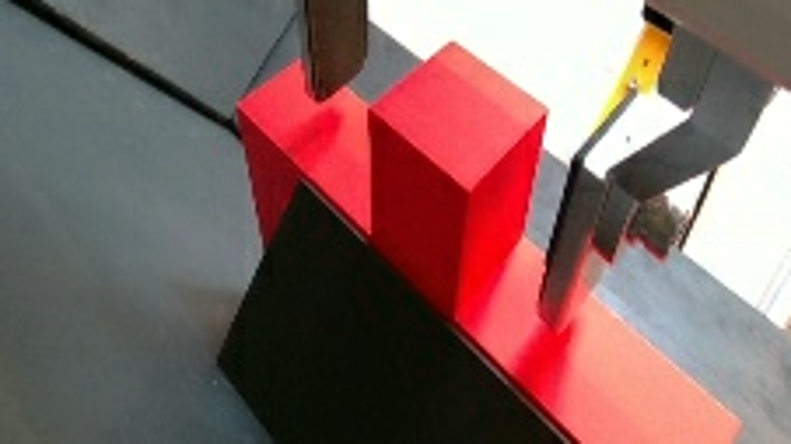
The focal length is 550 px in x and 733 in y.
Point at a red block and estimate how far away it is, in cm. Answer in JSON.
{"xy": [456, 145], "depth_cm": 11.9}
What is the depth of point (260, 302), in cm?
15.7
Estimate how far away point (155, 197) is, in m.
0.235
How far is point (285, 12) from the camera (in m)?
0.564
